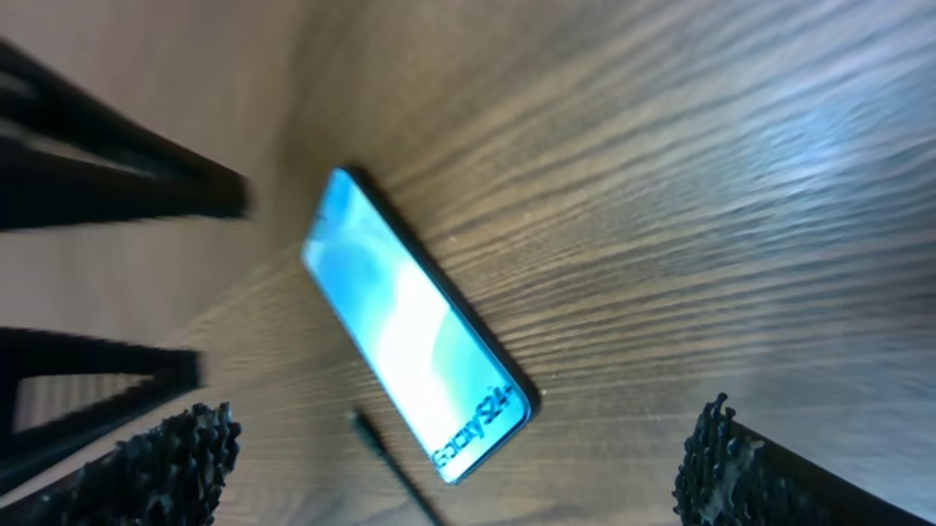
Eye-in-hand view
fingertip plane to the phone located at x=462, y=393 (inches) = 3.9
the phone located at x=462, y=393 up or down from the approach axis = down
